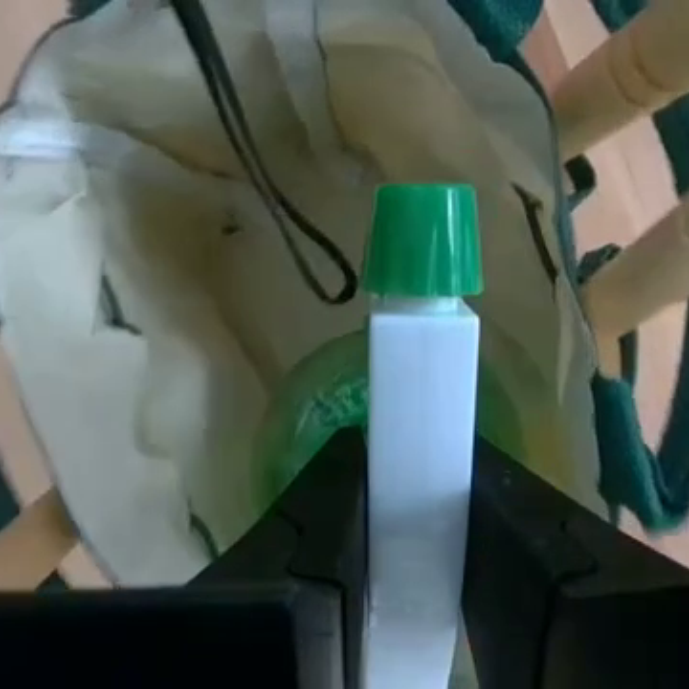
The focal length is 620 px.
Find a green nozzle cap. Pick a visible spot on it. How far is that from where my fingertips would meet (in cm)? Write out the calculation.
Where the fingertips would meet: pixel (412, 450), depth ≈ 10.9 cm
Green nozzle cap: pixel (423, 245), depth ≈ 7.8 cm
Forward = object depth - fingertip depth = 7.8 - 10.9 = -3.1 cm
Right of the fingertips ≈ -0.2 cm
Down from the fingertips ≈ -3.1 cm
Straight-line distance = √(forward² + right² + down²) = √((-3.1)² + (-0.2)² + (-3.1)²) = 4.4 cm
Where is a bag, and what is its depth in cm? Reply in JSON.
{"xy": [309, 111], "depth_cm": 15.5}
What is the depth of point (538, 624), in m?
0.062
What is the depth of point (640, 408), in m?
0.268
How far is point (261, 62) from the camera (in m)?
0.148
